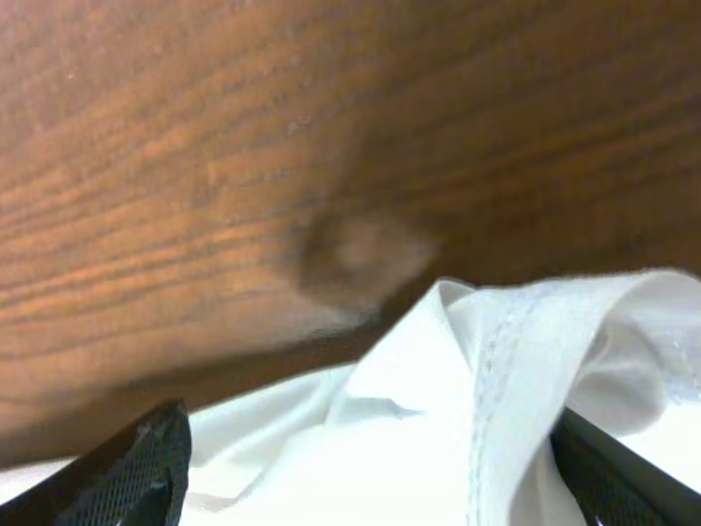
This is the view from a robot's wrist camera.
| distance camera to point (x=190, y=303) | 14 centimeters. |
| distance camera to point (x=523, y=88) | 10 centimeters. |
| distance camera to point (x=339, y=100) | 11 centimeters. |
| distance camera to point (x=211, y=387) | 14 centimeters. |
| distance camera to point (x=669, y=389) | 10 centimeters. |
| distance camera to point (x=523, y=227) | 11 centimeters. |
